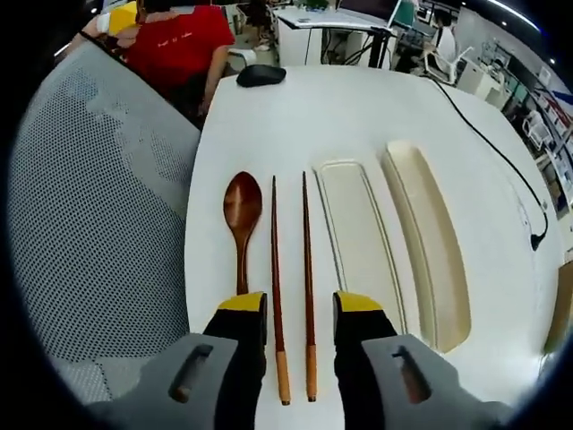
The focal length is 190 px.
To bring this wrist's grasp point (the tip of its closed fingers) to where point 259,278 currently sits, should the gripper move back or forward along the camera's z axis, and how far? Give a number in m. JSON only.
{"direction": "forward", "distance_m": 0.031}

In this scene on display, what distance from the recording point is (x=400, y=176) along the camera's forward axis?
0.589 feet

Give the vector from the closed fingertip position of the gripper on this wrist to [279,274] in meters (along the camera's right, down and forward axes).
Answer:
(-0.025, 0.002, 0.032)

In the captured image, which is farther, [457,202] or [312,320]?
[457,202]

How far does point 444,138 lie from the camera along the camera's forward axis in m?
0.24

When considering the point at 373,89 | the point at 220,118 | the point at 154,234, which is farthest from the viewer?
the point at 373,89

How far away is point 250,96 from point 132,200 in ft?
0.85

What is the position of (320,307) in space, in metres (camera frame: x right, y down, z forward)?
(0.021, 0.084, 0.145)

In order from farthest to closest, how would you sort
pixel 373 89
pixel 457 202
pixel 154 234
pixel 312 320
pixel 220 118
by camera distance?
pixel 373 89 > pixel 220 118 > pixel 457 202 > pixel 154 234 > pixel 312 320

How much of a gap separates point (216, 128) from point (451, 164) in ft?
1.22

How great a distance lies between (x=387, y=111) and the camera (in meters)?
0.27

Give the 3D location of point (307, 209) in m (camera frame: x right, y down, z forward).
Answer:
(0.012, 0.000, 0.187)

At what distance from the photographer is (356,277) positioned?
0.510 ft

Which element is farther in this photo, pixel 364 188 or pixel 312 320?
pixel 364 188

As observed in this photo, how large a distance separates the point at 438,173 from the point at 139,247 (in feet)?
1.22

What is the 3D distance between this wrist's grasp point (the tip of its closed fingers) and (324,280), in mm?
32

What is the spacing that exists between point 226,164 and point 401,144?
0.719 feet

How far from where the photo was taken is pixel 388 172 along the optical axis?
0.20 meters

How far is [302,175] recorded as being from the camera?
206mm

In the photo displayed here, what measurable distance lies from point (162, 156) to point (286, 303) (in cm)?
21.6

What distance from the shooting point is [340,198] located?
19.1 centimetres

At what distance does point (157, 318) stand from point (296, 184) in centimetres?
20.7

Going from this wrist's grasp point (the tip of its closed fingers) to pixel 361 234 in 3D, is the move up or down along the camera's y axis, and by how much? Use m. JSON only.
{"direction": "up", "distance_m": 0.032}

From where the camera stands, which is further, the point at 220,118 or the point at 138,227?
the point at 220,118

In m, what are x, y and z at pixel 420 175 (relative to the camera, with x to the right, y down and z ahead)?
(0.149, -0.041, 0.190)

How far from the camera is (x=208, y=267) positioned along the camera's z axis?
0.533 ft

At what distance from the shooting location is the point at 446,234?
0.505 feet
